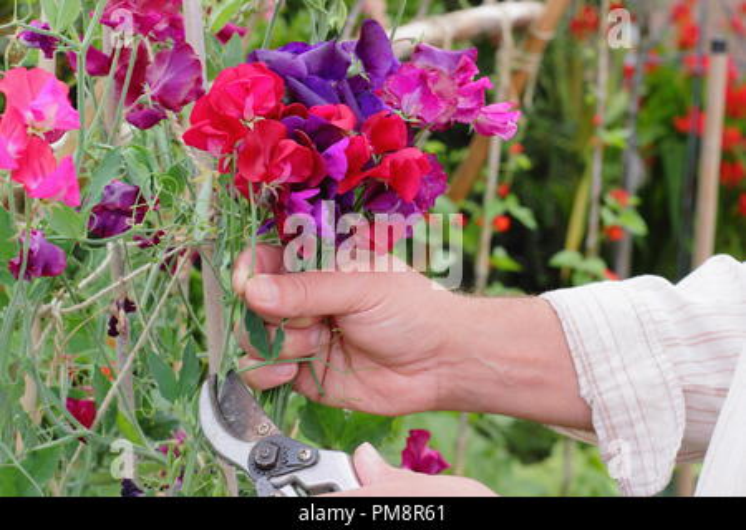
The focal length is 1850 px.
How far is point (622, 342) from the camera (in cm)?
115.4
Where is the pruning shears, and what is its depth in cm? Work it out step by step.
Location: (267, 446)
Opposite edges: (199, 398), (350, 489)
Span in the image = sqrt((350 - 199)**2 + (489 - 398)**2) = 176 px
Real span ~ 9.2 cm
Distance from the camera = focal length * real span / span in the image = 1850 * 9.2 / 176 = 96.7 cm
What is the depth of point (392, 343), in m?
1.095
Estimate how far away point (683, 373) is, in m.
1.148
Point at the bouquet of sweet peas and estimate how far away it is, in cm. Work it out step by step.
Location: (340, 126)
Opposite edges: (188, 143), (513, 110)
Span in the image = sqrt((513 - 188)**2 + (143 - 110)**2) = 327 px
Real span ~ 16.4 cm
Distance from the camera = focal length * real span / span in the image = 1850 * 16.4 / 327 = 92.8 cm
